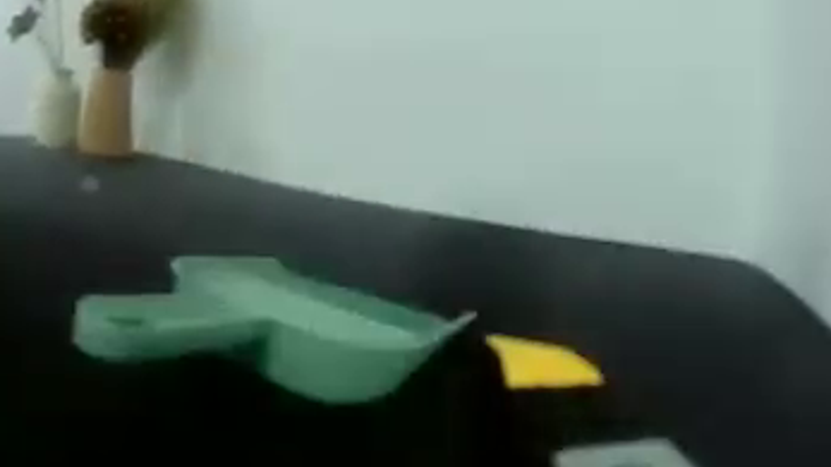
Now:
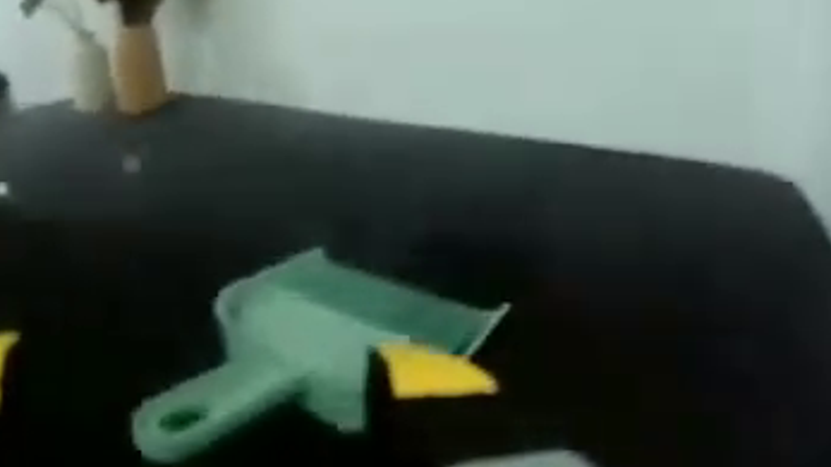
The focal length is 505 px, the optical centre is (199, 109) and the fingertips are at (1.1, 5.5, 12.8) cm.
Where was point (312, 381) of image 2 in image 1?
[274, 328]
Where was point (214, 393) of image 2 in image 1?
[166, 312]
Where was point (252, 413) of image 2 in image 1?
[204, 341]
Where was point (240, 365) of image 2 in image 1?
[190, 302]
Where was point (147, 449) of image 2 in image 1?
[90, 344]
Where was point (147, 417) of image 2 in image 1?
[92, 312]
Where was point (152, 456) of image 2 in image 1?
[95, 352]
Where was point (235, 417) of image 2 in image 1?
[186, 338]
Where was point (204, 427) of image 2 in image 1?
[153, 333]
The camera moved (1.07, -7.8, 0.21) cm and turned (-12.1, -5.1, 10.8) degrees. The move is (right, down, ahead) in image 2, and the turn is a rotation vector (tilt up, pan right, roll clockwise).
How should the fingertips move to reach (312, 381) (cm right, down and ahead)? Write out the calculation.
In image 1: (274, 328)
Lens distortion: too large to triangulate
Depth: about 19.7 cm
Right of the camera: about 5.0 cm
Down from the camera: about 12.1 cm
Offset = (right, down, depth) - fingertips = (5.0, 12.1, 19.7) - (1.1, 5.5, 12.8) = (3.9, 6.6, 6.9) cm
If I closed now, would that point be between the fingertips? no
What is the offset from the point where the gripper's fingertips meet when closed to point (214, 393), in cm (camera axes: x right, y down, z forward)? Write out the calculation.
In image 1: (166, 312)
Lens distortion: too large to triangulate
Depth: about 18.2 cm
Right of the camera: about 0.6 cm
Down from the camera: about 11.6 cm
Offset = (right, down, depth) - fingertips = (0.6, 11.6, 18.2) - (1.1, 5.5, 12.8) = (-0.5, 6.1, 5.4) cm
If I closed now, would that point be between the fingertips? no
